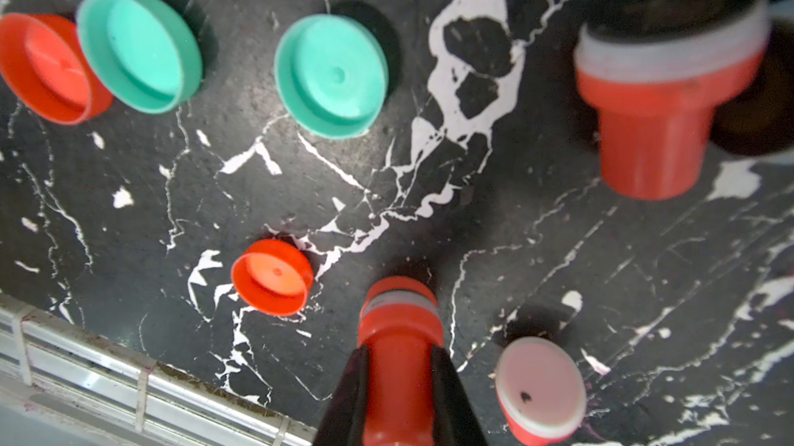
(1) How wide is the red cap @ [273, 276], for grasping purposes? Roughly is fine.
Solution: 3 cm.
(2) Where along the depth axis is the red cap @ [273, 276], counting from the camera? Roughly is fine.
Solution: 12 cm.
